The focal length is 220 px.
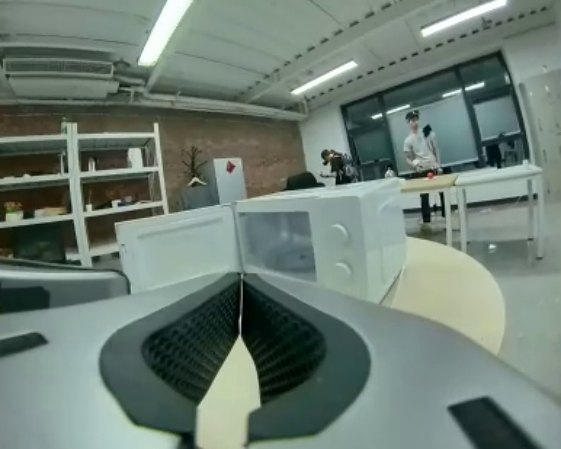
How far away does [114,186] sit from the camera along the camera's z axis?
7.495ft

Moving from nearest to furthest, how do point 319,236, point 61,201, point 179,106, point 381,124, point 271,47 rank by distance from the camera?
point 319,236, point 61,201, point 271,47, point 179,106, point 381,124

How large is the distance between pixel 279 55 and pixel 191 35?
1380mm

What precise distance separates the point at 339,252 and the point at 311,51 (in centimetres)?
329.5

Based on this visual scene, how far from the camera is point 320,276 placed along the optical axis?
0.524 meters

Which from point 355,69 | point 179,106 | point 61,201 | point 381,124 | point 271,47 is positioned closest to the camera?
point 61,201

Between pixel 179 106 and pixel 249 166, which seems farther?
pixel 249 166

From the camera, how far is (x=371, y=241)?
1.377 ft

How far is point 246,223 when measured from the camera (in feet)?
2.374

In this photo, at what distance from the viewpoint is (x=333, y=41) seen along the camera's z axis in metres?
2.314

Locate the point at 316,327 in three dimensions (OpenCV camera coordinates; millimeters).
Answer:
(13, 36, 76)

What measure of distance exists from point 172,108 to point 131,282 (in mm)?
3358

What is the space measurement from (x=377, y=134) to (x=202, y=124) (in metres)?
3.530

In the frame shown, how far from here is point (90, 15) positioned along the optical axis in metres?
0.950

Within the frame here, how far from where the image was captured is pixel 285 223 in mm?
622

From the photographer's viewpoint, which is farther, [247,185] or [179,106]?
[247,185]

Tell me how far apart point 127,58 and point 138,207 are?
1.897 metres

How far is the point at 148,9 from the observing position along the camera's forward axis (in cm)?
118.0

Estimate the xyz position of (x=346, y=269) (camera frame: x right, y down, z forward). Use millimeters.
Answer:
(124, 86, 424)

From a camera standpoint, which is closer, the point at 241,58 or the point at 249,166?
the point at 241,58

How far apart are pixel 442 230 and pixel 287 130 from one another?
3.678 meters

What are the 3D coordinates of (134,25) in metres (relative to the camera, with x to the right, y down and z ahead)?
(-1.433, -1.943, 1.309)

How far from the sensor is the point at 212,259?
0.666 meters
